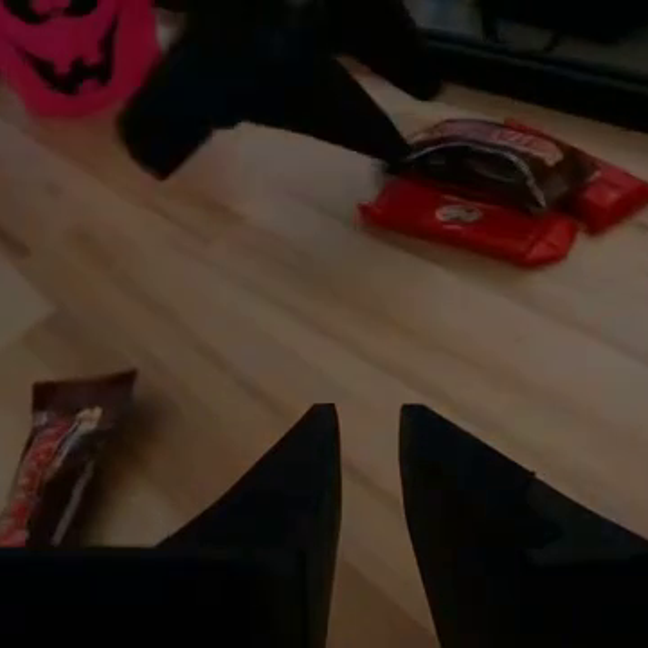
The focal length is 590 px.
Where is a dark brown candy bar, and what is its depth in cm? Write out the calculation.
Position in the image: (503, 164)
Endpoints: (482, 199), (504, 125)
Apparent size = √((504 - 482)² + (199 - 125)²) = 77 px
Actual size ≈ 3.5 cm
Distance from the camera = focal length · actual size / apparent size = 590 · 3.5 / 77 = 26.8 cm
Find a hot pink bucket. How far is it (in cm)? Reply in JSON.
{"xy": [71, 51], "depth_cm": 37.9}
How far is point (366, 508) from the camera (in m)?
0.185
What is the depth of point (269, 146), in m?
0.338
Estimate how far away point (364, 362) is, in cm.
22.4
